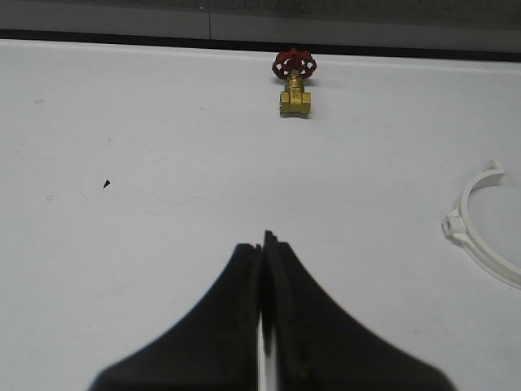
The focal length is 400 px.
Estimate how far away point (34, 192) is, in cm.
37.7
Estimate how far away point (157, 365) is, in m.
0.061
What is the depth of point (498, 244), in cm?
36.3
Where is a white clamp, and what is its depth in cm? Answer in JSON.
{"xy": [458, 227], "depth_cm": 35.7}
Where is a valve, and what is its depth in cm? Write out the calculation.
Position in the image: (294, 65)
Edge pixels: (292, 111), (295, 48)
Size in pixels = √((295 - 292)² + (111 - 48)²) = 63 px
Actual size ≈ 7.4 cm
Depth = focal length · actual size / size in pixels = 400 · 7.4 / 63 = 47.0 cm
